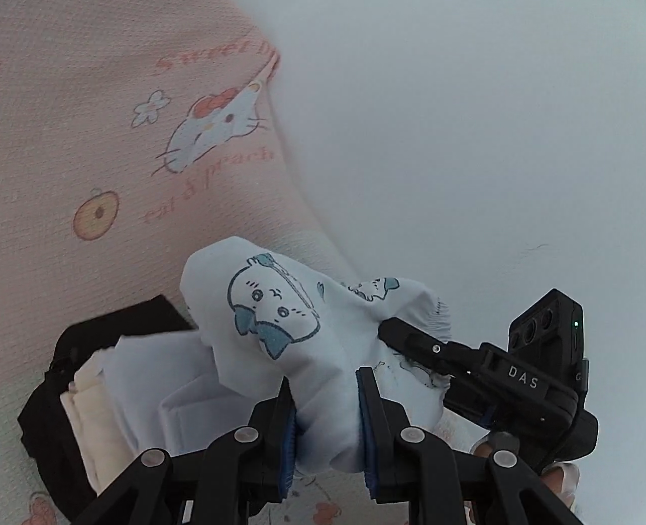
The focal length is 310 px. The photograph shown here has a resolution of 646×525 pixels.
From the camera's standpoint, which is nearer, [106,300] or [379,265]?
[106,300]

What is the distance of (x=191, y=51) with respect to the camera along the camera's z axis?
0.34 meters

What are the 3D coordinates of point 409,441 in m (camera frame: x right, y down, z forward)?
(0.023, 0.047, 0.070)

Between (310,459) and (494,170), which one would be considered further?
(494,170)

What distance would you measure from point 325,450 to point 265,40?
1.839 feet

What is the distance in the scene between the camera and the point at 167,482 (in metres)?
0.06

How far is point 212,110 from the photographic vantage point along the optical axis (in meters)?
0.39

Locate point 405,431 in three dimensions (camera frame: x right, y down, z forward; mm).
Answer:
(23, 47, 75)

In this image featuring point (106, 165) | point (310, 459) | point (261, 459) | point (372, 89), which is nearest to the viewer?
point (261, 459)

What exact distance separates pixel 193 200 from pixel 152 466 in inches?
14.54

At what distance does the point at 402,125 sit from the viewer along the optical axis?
0.42m

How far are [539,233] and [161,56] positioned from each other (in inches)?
22.58

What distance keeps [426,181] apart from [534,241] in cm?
17.8

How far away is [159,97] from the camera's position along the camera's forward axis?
1.117 ft

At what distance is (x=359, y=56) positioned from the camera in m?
0.43

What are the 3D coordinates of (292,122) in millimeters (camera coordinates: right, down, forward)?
(-49, -226, 463)

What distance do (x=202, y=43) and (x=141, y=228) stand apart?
280 millimetres

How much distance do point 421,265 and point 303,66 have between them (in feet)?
1.25

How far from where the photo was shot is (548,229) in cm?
36.0

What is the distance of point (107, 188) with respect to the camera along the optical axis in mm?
335

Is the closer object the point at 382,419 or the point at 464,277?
the point at 382,419

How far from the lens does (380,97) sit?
42.3 centimetres

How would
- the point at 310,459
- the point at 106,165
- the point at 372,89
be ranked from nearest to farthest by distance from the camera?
the point at 310,459 < the point at 106,165 < the point at 372,89
